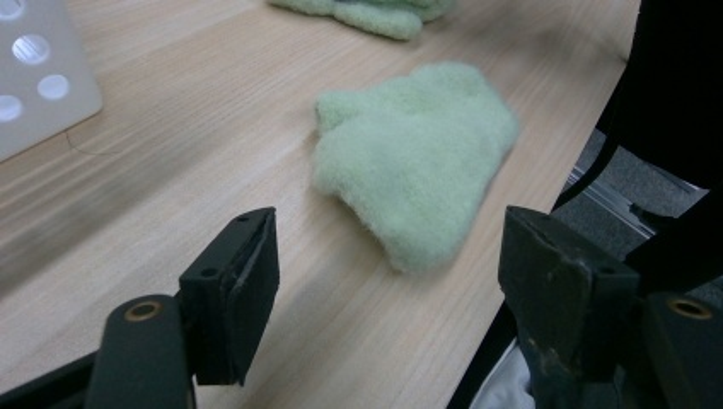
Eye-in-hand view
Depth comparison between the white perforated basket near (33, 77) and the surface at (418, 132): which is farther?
the surface at (418, 132)
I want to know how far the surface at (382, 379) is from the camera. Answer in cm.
around 12.6cm
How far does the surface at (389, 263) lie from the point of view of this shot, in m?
around 0.148m
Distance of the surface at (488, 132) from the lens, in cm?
around 17.5cm
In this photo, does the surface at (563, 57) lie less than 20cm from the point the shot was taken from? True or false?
false
